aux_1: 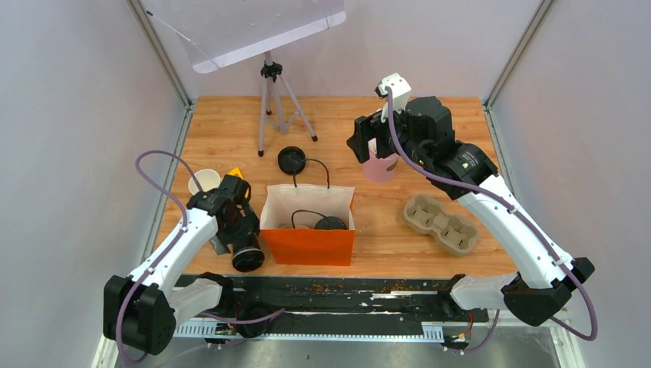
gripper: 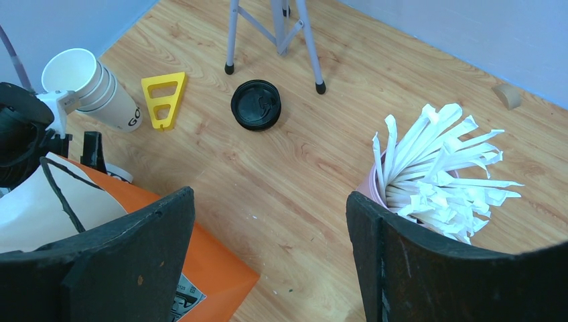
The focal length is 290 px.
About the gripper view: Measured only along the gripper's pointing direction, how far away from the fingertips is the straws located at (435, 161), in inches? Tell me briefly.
4.8 in ahead.
